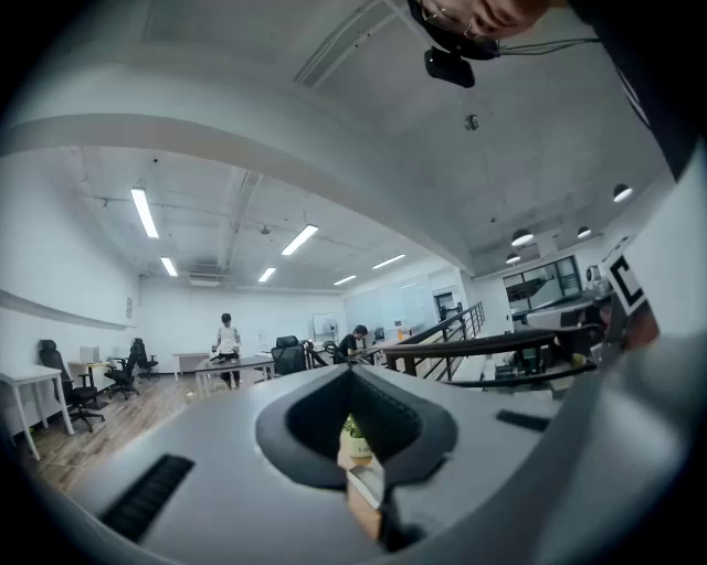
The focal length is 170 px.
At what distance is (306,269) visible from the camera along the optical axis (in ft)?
20.22

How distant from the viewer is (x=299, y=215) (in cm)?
343.1

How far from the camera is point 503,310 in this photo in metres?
5.50

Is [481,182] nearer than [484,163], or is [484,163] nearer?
[484,163]

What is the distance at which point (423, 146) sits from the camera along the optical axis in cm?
208.0

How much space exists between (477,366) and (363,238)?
419.6 cm

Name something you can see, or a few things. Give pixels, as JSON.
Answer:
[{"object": "case", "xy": [365, 482]}]

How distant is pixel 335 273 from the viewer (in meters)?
6.78

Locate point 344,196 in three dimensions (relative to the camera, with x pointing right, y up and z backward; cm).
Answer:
(-6.4, 66.2, -120.6)

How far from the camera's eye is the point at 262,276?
4.32 meters

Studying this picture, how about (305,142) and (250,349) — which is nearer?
(305,142)

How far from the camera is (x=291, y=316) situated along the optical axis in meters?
5.58

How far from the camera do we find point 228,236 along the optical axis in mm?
3163

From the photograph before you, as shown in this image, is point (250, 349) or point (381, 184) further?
point (250, 349)

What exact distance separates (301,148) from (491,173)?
12.731 ft

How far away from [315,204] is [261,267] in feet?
11.01

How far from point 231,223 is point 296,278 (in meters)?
3.27

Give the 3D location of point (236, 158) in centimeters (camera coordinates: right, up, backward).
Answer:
(-63.8, 68.7, -68.3)
